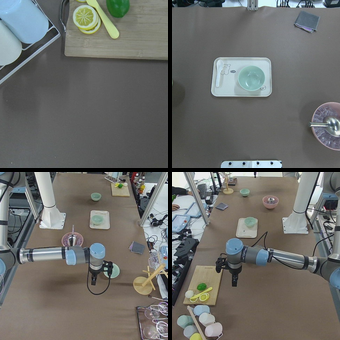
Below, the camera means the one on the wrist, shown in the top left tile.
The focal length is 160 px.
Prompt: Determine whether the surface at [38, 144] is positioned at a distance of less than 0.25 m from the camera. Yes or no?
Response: no

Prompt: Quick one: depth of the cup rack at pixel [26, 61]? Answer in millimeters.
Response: 426

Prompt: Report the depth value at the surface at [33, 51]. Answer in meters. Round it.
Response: 0.43

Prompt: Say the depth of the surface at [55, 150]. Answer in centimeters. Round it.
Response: 40

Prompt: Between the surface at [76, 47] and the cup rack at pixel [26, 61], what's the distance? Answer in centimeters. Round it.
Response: 13

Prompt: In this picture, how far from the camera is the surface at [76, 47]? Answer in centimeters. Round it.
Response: 41

